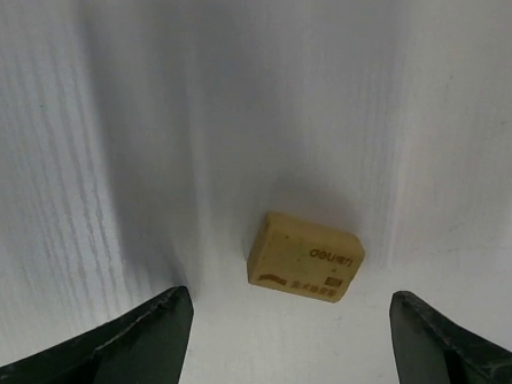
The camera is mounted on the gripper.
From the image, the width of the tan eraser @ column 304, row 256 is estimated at 24 mm.
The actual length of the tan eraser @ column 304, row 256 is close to 35 mm.
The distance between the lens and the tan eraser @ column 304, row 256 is 142 mm.
